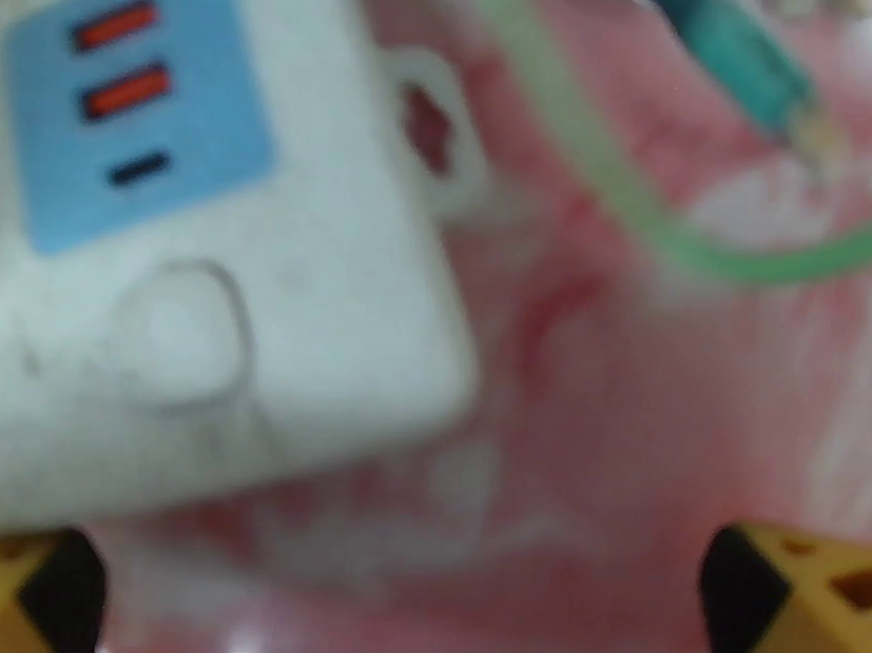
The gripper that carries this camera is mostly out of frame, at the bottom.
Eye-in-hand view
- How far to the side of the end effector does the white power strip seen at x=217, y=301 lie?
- 22 mm to the left
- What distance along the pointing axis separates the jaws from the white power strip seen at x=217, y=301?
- ~5 mm
